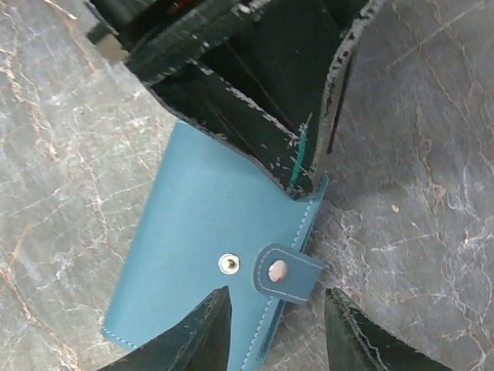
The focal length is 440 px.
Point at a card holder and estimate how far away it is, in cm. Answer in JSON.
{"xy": [224, 230], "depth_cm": 19.1}
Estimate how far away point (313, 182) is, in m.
0.175
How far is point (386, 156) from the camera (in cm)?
21.4
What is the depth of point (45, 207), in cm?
22.3
